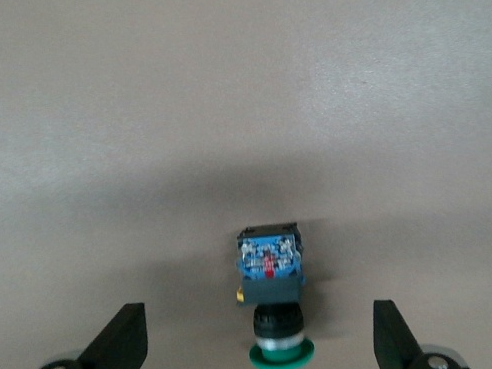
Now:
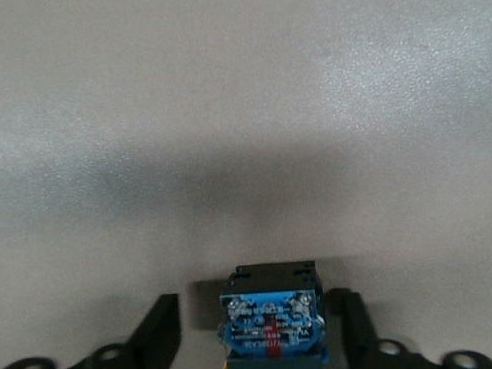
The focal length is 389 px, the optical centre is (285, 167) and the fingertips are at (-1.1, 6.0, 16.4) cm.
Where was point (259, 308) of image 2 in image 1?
[260, 247]
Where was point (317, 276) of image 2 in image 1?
[298, 230]
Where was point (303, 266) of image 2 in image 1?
[289, 224]
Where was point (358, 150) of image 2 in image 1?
[323, 150]
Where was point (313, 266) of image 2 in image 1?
[295, 225]
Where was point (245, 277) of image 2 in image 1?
[251, 231]
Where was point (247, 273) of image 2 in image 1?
[252, 230]
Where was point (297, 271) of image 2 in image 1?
[285, 227]
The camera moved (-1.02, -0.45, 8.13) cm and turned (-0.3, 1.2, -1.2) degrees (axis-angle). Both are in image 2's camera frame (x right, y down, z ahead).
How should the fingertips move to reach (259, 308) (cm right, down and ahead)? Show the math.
Match in image 1: (260, 247)
Lens distortion: small
With the camera's turn undone = (260, 247) rotated by (0.3, -1.2, 1.2) degrees = (250, 244)
Parallax in y = 244 − 308 = -64 px
Pixels from centre = 244 − 167 = 77 px
Depth = (focal length × move down − pixels from centre × move ahead) / parallax = (389 × (-0.45) − 77 × 8.13) / (-64) = (-175.05 − 626.01) / (-64) = -801.06 / (-64) = 12.5 cm
Right of the camera = (x − centre x) × depth / focal length = (259 − 285) × 12.5 / 389 = -0.8 cm
Down from the camera = (y − centre y) × depth / focal length = (308 − 167) × 12.5 / 389 = 4.5 cm
From the fingertips = (right, down, depth) − fingertips = (-0.8, 4.5, 12.5) − (-1.1, 6.0, 16.4) = (0.3, -1.5, -3.9) cm
Between the fingers? no
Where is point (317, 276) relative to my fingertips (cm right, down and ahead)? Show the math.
Match in image 1: (298, 230)
Lens distortion: small
With the camera's turn undone = (298, 230) rotated by (0.3, -1.2, 1.2) degrees = (289, 228)
Parallax in y = 228 − 276 = -48 px
Pixels from centre = 228 − 167 = 61 px
Depth = (focal length × move down − pixels from centre × move ahead) / parallax = (389 × (-0.45) − 61 × 8.13) / (-48) = (-175.05 − 495.93) / (-48) = -670.98 / (-48) = 14.0 cm
Right of the camera = (x − centre x) × depth / focal length = (317 − 285) × 14.0 / 389 = 1.2 cm
Down from the camera = (y − centre y) × depth / focal length = (276 − 167) × 14.0 / 389 = 3.9 cm
From the fingertips = (right, down, depth) − fingertips = (1.2, 3.9, 14.0) − (-1.1, 6.0, 16.4) = (2.3, -2.1, -2.4) cm
Between the fingers? no
